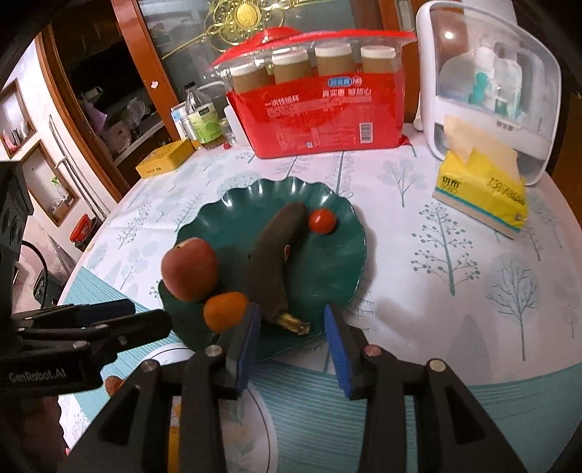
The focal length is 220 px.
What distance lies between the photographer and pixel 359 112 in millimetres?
287

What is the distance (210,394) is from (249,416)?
0.139 meters

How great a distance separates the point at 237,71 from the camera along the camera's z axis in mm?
249

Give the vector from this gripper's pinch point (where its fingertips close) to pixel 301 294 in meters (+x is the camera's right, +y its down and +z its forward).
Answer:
(0.007, 0.005, 0.076)

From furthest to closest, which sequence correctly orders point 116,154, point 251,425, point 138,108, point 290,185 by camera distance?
point 138,108 → point 116,154 → point 290,185 → point 251,425

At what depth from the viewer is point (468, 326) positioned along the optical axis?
0.149 meters

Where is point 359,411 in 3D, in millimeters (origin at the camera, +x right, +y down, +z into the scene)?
(54, 128, 138)

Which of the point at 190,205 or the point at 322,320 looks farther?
the point at 190,205

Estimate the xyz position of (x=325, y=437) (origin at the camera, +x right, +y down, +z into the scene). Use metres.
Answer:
(0.027, 0.149, 0.130)

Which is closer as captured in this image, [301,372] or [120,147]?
[301,372]

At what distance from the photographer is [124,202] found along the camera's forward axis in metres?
0.498

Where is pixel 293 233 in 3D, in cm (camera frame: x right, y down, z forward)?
(0.1, -1.7, 22.9)

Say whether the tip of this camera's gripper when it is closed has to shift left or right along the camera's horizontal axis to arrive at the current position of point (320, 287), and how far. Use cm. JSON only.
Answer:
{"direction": "right", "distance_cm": 2.6}

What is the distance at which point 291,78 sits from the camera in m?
0.255

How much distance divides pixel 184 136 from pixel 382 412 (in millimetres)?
742

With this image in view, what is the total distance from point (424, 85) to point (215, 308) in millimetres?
420

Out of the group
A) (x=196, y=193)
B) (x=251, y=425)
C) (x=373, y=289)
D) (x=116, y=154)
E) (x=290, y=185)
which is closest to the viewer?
(x=251, y=425)

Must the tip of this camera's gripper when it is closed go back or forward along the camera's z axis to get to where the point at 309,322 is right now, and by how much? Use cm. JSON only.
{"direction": "forward", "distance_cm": 4.9}

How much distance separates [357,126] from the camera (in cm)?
31.0

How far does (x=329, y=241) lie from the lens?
0.770ft

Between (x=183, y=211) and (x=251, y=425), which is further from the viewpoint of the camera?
(x=183, y=211)

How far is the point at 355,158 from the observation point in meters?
0.340

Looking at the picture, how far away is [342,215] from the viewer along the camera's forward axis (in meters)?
0.238

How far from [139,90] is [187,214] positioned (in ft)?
5.904

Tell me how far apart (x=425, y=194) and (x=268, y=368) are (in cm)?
28.2

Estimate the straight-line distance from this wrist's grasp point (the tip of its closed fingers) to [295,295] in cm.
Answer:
7.7

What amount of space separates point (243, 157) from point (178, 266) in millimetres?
316
